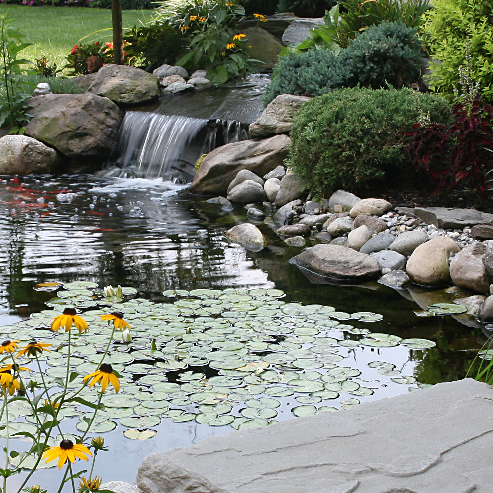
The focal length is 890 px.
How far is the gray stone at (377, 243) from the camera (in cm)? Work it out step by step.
Endpoints: (361, 246), (395, 237)
True size ≈ 24.3 cm
Size in the image = √((395 - 361)² + (246 - 237)²) = 35 px
Depth = focal length · true size / size in the image = 890 · 24.3 / 35 = 617.9 cm
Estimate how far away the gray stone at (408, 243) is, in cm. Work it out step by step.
Endpoints: (388, 249), (428, 235)
True size ≈ 28.4 cm
Size in the image = √((428 - 388)² + (249 - 235)²) = 42 px
Depth = focal length · true size / size in the image = 890 · 28.4 / 42 = 601.8 cm
